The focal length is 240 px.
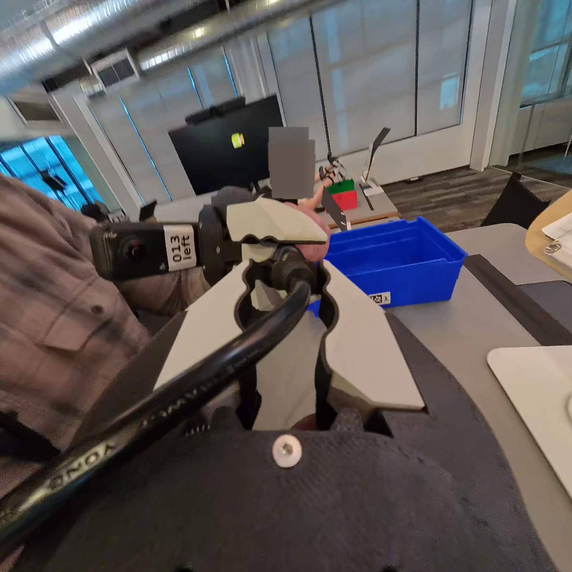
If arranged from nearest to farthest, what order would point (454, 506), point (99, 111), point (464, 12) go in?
point (454, 506) < point (464, 12) < point (99, 111)

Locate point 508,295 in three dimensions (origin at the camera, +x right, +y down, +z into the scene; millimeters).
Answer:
(405, 17, 436)

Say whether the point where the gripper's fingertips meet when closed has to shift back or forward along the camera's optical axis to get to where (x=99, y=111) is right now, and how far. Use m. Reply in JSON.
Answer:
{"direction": "forward", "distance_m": 4.552}

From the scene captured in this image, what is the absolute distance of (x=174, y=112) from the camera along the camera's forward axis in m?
4.62

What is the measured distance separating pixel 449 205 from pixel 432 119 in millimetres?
2028

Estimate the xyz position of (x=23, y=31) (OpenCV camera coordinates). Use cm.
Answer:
(-274.1, -266.3, 251.0)

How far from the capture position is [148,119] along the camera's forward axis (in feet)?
15.53

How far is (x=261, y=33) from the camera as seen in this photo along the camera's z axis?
149.62 inches

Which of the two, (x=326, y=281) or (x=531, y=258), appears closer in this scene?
(x=326, y=281)

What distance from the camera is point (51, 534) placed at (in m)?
0.04

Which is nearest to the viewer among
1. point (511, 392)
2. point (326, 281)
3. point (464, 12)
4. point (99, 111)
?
point (326, 281)

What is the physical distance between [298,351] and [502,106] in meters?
5.54

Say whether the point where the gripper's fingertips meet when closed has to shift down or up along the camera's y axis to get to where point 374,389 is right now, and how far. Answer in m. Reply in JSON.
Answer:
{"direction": "down", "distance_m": 0.043}

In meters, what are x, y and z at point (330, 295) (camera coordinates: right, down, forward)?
(0.019, 0.004, 0.102)

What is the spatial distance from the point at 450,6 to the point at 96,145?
6431mm

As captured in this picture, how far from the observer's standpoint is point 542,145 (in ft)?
13.12

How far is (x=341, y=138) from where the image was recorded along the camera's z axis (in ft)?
14.94

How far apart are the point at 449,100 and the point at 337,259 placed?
207.94 inches

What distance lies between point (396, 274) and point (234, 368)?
417 mm

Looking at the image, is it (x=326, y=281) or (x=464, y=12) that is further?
(x=464, y=12)

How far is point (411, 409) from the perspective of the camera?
0.202 feet

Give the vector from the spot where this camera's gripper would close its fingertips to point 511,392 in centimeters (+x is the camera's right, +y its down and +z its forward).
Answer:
(28.5, 14.9, 15.1)

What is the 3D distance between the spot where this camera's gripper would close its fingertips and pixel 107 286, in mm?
318

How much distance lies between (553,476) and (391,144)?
5355 mm

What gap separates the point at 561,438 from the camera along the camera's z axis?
0.26 m

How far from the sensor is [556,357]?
32.3cm

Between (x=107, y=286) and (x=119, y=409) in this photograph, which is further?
(x=107, y=286)
